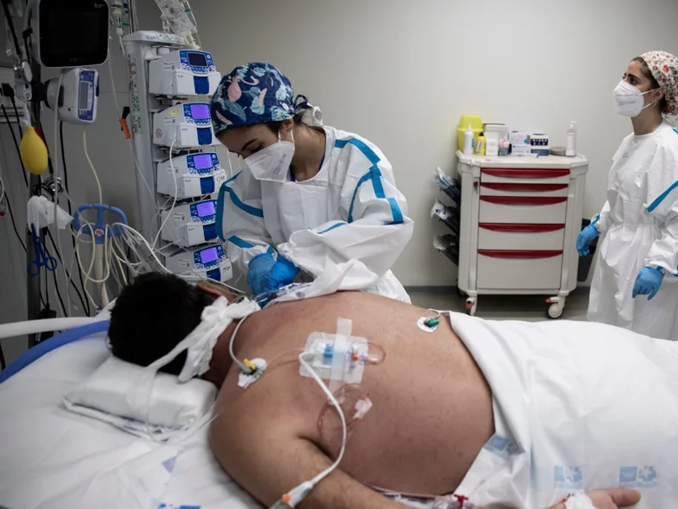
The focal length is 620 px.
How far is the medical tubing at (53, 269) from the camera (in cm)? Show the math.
Edges: (46, 229), (54, 316)
True size ≈ 34.2 cm
Apparent size = √((54 - 46)² + (316 - 229)²) = 87 px
Depth = focal length · true size / apparent size = 620 · 34.2 / 87 = 243.7 cm
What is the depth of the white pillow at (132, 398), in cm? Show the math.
Edges: (84, 379), (208, 411)
True size ≈ 28.0 cm
Apparent size = √((208 - 84)² + (411 - 379)²) = 128 px
Depth = focal length · true size / apparent size = 620 · 28.0 / 128 = 135.6 cm
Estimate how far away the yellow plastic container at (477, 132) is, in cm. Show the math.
Edges: (465, 115), (465, 151)
True size ≈ 22.8 cm
Apparent size = 151 - 115 = 36 px
Depth = focal length · true size / apparent size = 620 · 22.8 / 36 = 392.7 cm
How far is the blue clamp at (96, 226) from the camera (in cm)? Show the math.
Edges: (71, 223), (128, 223)
True size ≈ 19.8 cm
Apparent size = 128 - 71 = 57 px
Depth = focal length · true size / apparent size = 620 · 19.8 / 57 = 215.4 cm
